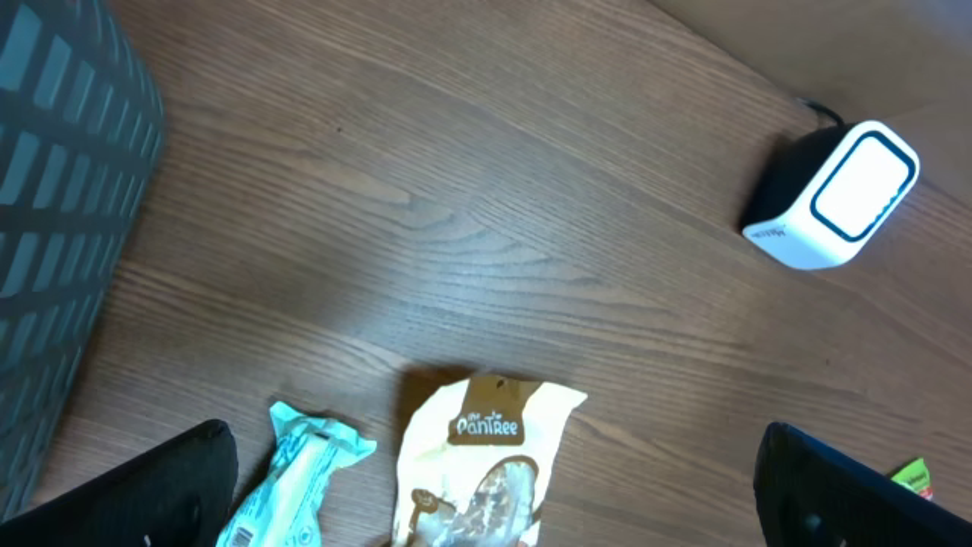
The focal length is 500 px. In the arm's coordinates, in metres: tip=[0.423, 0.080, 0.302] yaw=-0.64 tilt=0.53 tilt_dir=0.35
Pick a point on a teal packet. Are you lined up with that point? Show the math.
Teal packet: pixel (322, 447)
Where the gripper would land: (368, 309)
Error right in the image ≈ -0.035 m
Error up in the image ≈ -0.094 m
Image right, in the arm's axes = (cos(yaw), sin(yaw)) = (cos(-0.64), sin(-0.64)) = (0.802, -0.597)
Image up, in the arm's axes = (-sin(yaw), cos(yaw)) = (0.597, 0.802)
Move = error right × image right + error up × image up = -0.035 × (0.802, -0.597) + (-0.094) × (0.597, 0.802) = (-0.084, -0.054) m
Target = tip + move = (0.423, 0.080) + (-0.084, -0.054) = (0.339, 0.026) m
Distance to move = √((-0.084)² + (-0.054)²) = 0.100 m
Lined up (within 0.02 m)? 0.100 ≥ 0.02, so no
